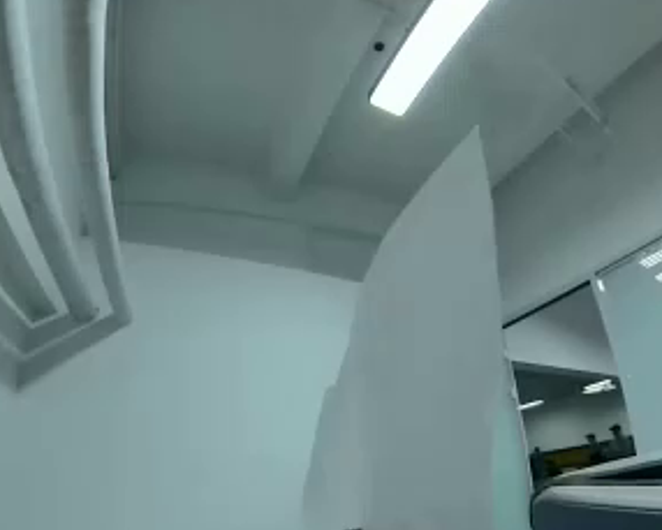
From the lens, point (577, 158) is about 2.6 m away.
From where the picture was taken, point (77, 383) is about 1.6 m away.
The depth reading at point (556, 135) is 2.8 m.
